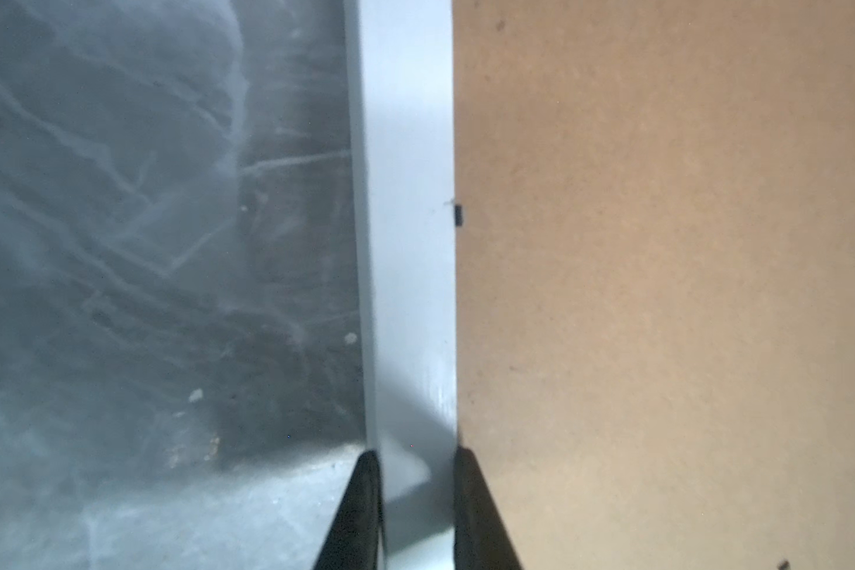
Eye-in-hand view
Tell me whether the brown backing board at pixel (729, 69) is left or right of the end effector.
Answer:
right
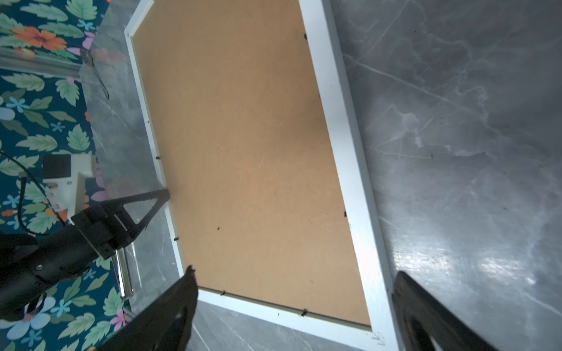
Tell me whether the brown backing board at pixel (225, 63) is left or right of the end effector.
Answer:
left
